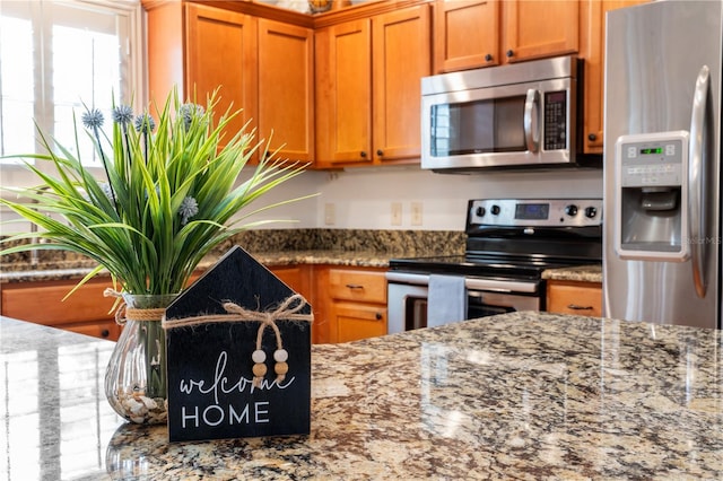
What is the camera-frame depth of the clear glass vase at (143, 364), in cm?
80.6
